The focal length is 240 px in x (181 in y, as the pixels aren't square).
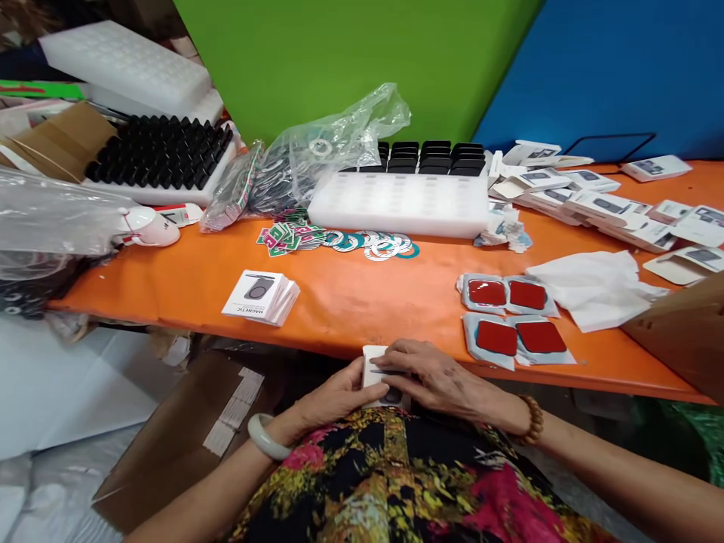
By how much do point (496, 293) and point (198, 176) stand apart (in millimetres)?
704

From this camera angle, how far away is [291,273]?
46.2 cm

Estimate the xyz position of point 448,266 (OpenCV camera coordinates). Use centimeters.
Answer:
(16.1, -1.3, 47.5)

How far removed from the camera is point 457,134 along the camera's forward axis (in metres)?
0.545

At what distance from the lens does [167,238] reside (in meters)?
0.478

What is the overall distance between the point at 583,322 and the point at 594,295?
56mm

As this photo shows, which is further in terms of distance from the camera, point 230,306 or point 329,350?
point 329,350

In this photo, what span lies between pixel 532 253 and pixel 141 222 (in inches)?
30.16

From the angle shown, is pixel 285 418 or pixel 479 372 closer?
pixel 285 418

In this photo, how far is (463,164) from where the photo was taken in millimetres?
509

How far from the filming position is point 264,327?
15.60 inches

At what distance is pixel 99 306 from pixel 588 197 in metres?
0.998

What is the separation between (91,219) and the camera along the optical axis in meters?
0.362

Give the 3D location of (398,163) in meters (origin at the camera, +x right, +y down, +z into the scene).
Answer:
(0.076, -0.308, 0.525)

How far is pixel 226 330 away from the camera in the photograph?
0.397 metres

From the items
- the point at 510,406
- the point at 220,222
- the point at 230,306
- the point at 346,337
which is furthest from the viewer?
the point at 220,222

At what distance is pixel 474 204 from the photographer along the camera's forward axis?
0.473 m

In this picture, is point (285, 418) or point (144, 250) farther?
point (144, 250)

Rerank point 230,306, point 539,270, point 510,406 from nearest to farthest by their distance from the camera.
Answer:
point 510,406, point 230,306, point 539,270

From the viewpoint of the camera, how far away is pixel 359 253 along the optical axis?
48.6 centimetres

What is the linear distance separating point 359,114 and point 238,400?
46.56 inches

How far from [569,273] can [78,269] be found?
94.8 centimetres

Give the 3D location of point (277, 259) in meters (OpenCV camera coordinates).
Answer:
(-0.178, -0.032, 0.480)
